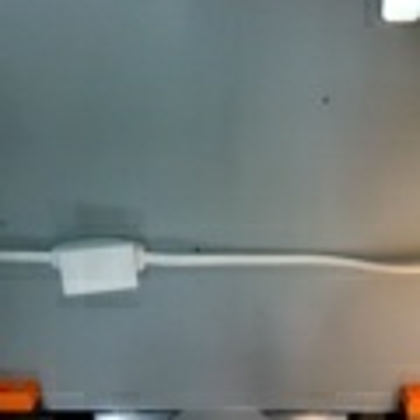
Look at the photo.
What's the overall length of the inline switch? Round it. about 5 cm
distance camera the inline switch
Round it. about 32 cm
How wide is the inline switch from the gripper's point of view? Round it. about 3 cm
